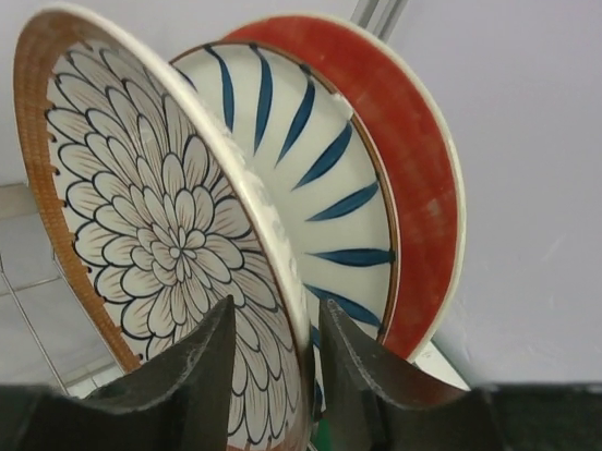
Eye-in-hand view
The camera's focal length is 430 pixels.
How far is the plate at [161, 224] laterally from where the fingertips are? (in cm)
left by 5.8
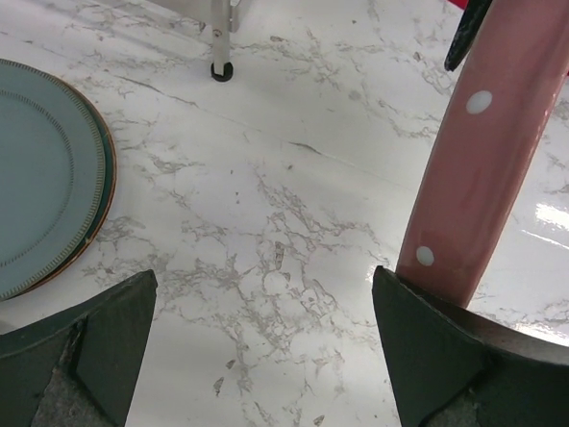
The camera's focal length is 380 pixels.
How far is the teal plate at [29, 156] laterally from where the fingertips are? (in cm)
left by 20.6
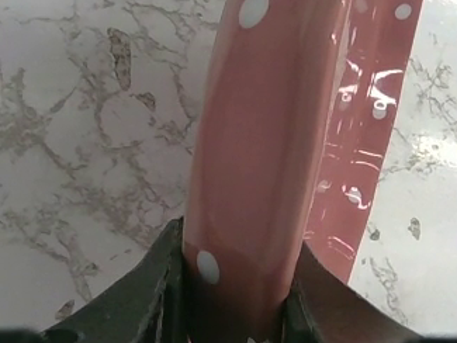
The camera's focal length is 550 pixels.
How far is the pink plate at [319, 21] laterally from where the fingertips are? (in cm)
right by 1.5
